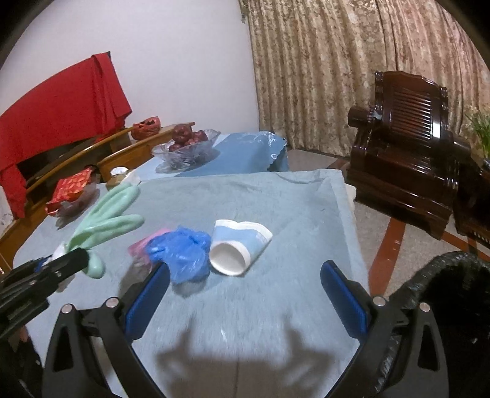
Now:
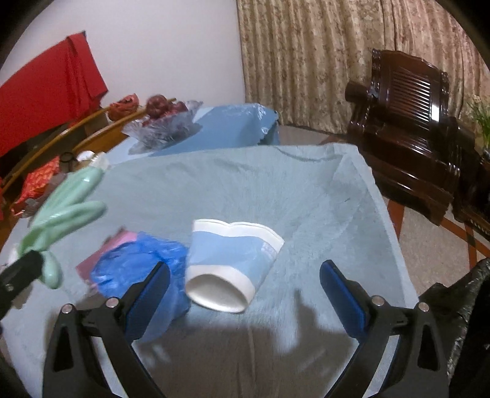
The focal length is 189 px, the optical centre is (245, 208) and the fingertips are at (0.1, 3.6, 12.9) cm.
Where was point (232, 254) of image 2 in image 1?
[239, 236]
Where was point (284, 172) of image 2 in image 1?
[280, 191]
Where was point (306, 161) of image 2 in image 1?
[297, 183]
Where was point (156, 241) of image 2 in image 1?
[191, 230]
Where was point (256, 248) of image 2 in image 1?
[253, 235]
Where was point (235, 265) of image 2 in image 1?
[241, 241]
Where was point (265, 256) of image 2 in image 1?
[258, 240]
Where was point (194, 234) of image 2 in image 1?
[216, 227]
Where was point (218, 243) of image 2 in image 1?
[230, 232]
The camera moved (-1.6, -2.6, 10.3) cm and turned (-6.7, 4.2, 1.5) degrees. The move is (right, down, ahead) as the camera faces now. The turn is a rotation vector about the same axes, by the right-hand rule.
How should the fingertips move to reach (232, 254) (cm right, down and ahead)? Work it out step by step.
In image 1: (239, 236)
Lens distortion: small
Corrected for the turn = (239, 236) rotated by (6.7, -4.2, -1.5) degrees = (226, 214)
Disparity in y = 214 - 254 = -40 px
Pixels from centre = 214 - 208 = 6 px
Depth = (focal length · move down - pixels from centre · move ahead) / disparity = (189 · (-2.6) - 6 · 10.3) / (-40) = (-491.4 - 61.8) / (-40) = -553.2 / (-40) = 13.8 cm
Right of the camera = (x - centre x) · depth / focal length = (232 - 245) · 13.8 / 189 = -0.9 cm
Down from the camera = (y - centre y) · depth / focal length = (254 - 208) · 13.8 / 189 = 3.4 cm
From the fingertips = (right, down, depth) - fingertips = (-0.9, 3.4, 13.8) - (0.1, 3.6, 12.9) = (-1.0, -0.2, 0.9) cm
Would closing now pinch that exact spot? maybe
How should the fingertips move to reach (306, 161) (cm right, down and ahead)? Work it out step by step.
In image 1: (297, 183)
Lens distortion: small
Corrected for the turn = (297, 183) rotated by (6.7, -4.2, -1.5) degrees = (282, 159)
Disparity in x = 282 - 306 = -24 px
Pixels from centre = 282 - 245 = 37 px
Depth = (focal length · move right - pixels from centre · move ahead) / disparity = (189 · (-1.6) - 37 · 10.3) / (-24) = (-302.4 - 381.1) / (-24) = -683.5 / (-24) = 28.5 cm
Right of the camera ≈ 9.8 cm
Down from the camera ≈ -7.5 cm
From the fingertips = (right, down, depth) - fingertips = (9.8, -7.5, 28.5) - (0.1, 3.6, 12.9) = (9.7, -11.1, 15.6) cm
Would closing now pinch that exact spot? no
